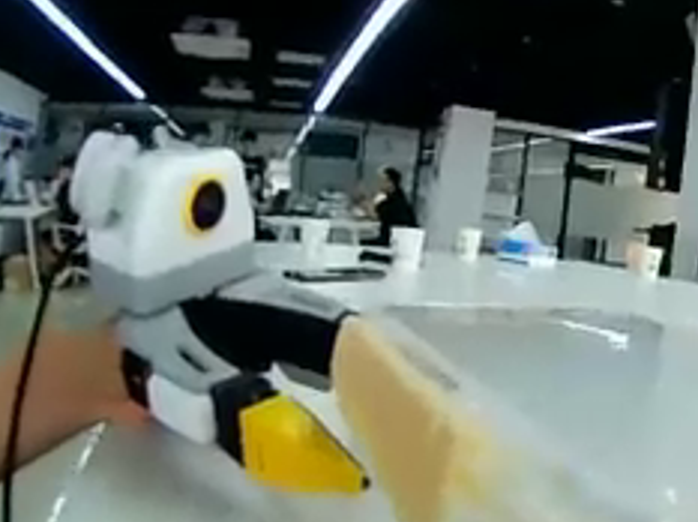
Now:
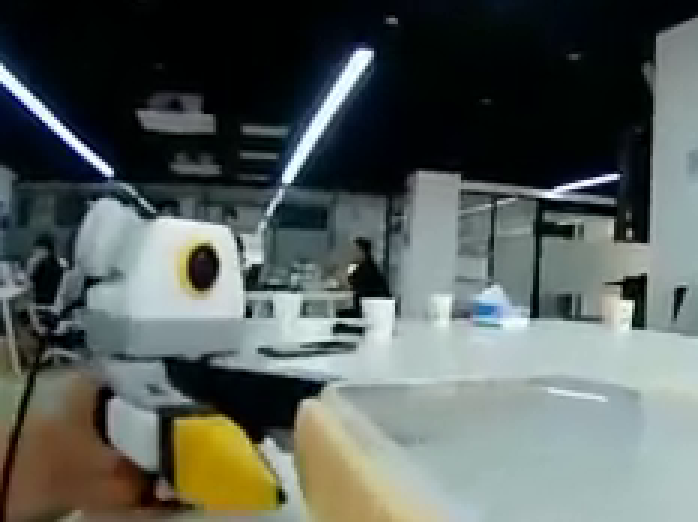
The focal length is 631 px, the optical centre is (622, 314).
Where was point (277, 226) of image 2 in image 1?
[306, 153]
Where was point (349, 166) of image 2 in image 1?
[383, 97]
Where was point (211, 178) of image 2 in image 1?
[243, 103]
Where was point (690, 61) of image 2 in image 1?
out of view
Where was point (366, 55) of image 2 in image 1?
out of view
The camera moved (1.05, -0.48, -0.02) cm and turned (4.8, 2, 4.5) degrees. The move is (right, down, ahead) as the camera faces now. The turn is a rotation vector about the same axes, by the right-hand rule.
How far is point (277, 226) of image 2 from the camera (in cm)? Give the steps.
Same point in image 1: (306, 153)
Lens distortion: too large to triangulate
Depth ≈ 552.5 cm
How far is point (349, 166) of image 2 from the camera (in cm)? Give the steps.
Same point in image 1: (383, 97)
Lens distortion: too large to triangulate
Depth ≈ 590.4 cm
